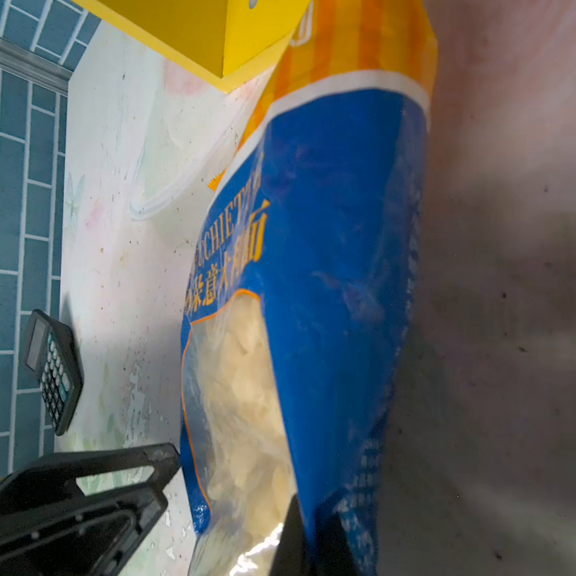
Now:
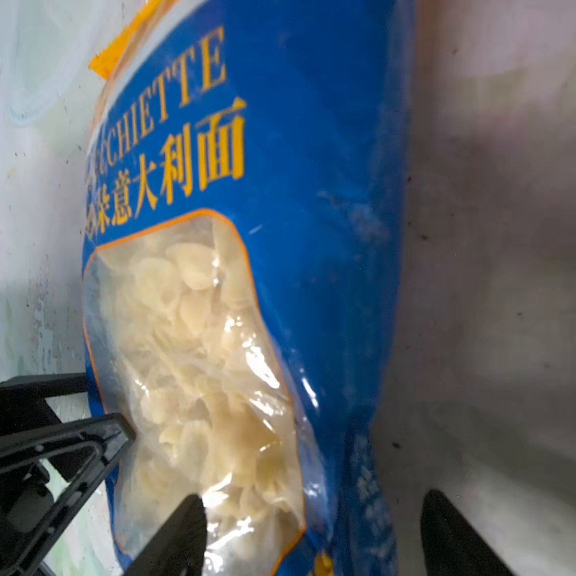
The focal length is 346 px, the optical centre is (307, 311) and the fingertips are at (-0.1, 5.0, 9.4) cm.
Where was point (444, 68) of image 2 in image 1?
[535, 203]
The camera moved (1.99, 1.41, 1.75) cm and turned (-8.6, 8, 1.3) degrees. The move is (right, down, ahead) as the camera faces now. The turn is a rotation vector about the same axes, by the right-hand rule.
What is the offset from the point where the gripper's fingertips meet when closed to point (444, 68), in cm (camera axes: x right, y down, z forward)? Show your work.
Match in image 1: (535, 203)
Lens distortion: small, but non-square pixels can throw off triangulation
Depth by eye ≈ 10.6 cm
Right of the camera ≈ 4.2 cm
Down from the camera ≈ -7.0 cm
From the fingertips = (right, down, depth) - fingertips = (4.2, -7.0, 10.6) - (-0.1, 5.0, 9.4) = (4.3, -12.0, 1.2) cm
Would closing now pinch that exact spot? no
